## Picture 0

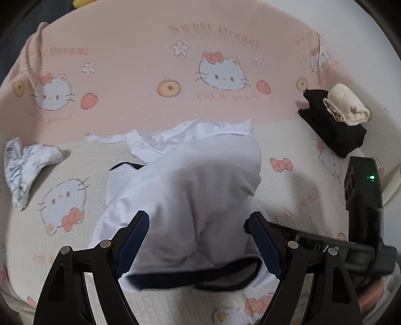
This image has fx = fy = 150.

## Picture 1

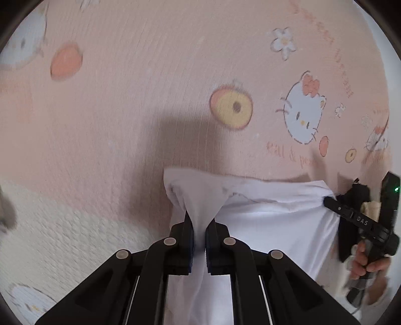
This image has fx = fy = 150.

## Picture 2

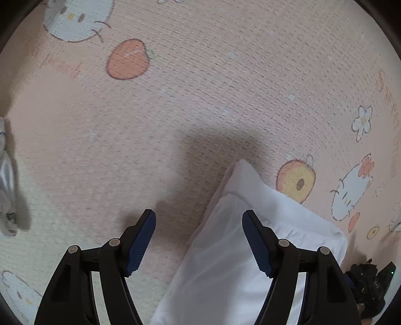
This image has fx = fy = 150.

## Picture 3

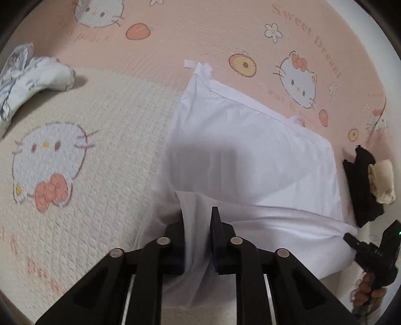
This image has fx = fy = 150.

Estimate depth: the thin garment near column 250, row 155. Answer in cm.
It's 19.9 cm away.

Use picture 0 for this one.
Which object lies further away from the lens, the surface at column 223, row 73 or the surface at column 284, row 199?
I'd go with the surface at column 223, row 73.

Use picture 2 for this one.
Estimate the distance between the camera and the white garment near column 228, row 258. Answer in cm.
12.8 cm or so.

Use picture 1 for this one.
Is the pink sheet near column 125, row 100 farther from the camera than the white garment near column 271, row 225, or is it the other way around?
That's the white garment.

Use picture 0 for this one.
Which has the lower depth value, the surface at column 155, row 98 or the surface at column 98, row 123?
The surface at column 98, row 123 is nearer.

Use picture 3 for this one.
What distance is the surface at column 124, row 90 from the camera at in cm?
Approximately 18.7 cm.

